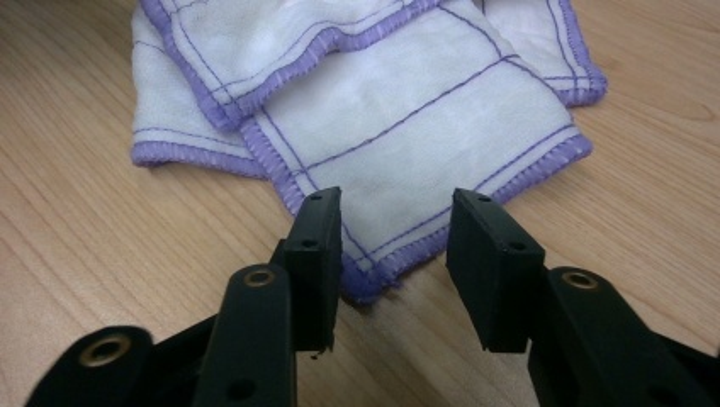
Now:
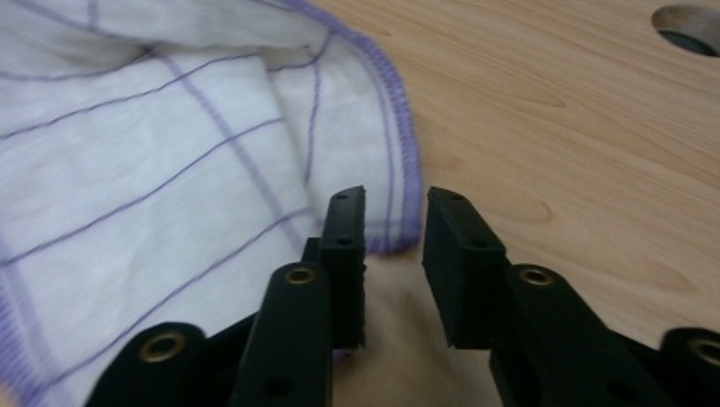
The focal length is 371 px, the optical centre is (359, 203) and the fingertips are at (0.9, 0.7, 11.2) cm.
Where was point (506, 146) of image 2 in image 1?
[663, 58]
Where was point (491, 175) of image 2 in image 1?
[650, 79]
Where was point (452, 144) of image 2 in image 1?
[610, 50]
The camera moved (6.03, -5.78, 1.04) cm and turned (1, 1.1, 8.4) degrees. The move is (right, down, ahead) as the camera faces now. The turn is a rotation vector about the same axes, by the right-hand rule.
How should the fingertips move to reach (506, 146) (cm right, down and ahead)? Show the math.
Same point in image 1: (663, 58)
Lens distortion: small
With the camera's turn undone = (663, 58) rotated by (-1, -1.1, -8.4) degrees = (626, 26)
Disparity in x = 626 - 506 = 120 px
Pixels from centre = 626 - 359 = 267 px
Depth = (focal length * move right - pixels from centre * move ahead) / disparity = (371 * 6.03 - 267 * 1.04) / 120 = (2237.13 - 277.68) / 120 = 1959.45 / 120 = 16.3 cm
Right of the camera = (x - centre x) * depth / focal length = (506 - 359) * 16.3 / 371 = 6.5 cm
Down from the camera = (y - centre y) * depth / focal length = (146 - 203) * 16.3 / 371 = -2.5 cm
Offset = (right, down, depth) - fingertips = (6.5, -2.5, 16.3) - (0.9, 0.7, 11.2) = (5.6, -3.2, 5.1) cm
Between the fingers? no
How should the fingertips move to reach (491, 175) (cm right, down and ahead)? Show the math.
Same point in image 1: (650, 79)
Lens distortion: small
With the camera's turn undone = (650, 79) rotated by (-1, -1.1, -8.4) degrees = (617, 48)
Disparity in y = 48 - 175 = -127 px
Pixels from centre = 48 - 203 = -155 px
Depth = (focal length * move down - pixels from centre * move ahead) / disparity = (371 * (-5.78) - (-155) * 1.04) / (-127) = (-2144.38 - (-161.2)) / (-127) = -1983.18 / (-127) = 15.6 cm
Right of the camera = (x - centre x) * depth / focal length = (491 - 359) * 15.6 / 371 = 5.6 cm
Down from the camera = (y - centre y) * depth / focal length = (175 - 203) * 15.6 / 371 = -1.2 cm
Offset = (right, down, depth) - fingertips = (5.6, -1.2, 15.6) - (0.9, 0.7, 11.2) = (4.7, -1.9, 4.4) cm
Between the fingers? no
